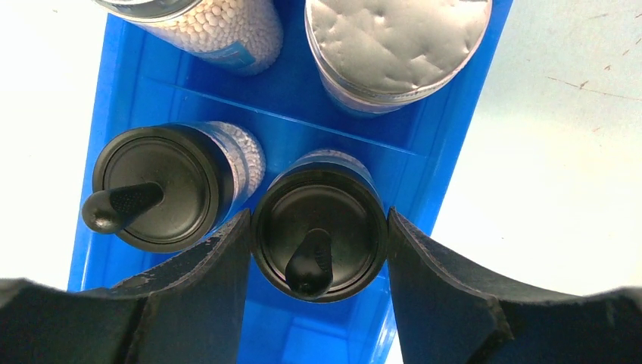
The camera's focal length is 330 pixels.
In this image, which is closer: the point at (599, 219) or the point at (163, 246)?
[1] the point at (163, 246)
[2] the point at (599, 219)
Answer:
[1]
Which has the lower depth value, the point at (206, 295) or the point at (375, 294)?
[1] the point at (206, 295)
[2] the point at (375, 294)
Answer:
[1]
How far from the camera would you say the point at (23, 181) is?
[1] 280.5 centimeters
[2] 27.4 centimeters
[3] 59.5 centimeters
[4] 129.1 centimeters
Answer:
[2]
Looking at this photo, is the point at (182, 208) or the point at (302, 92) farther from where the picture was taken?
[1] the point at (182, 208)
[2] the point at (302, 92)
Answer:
[2]
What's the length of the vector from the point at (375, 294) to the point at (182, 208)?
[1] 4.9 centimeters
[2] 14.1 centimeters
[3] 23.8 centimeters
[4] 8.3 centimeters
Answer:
[2]
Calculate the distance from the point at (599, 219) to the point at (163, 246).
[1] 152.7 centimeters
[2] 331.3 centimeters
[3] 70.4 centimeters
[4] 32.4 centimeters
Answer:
[4]
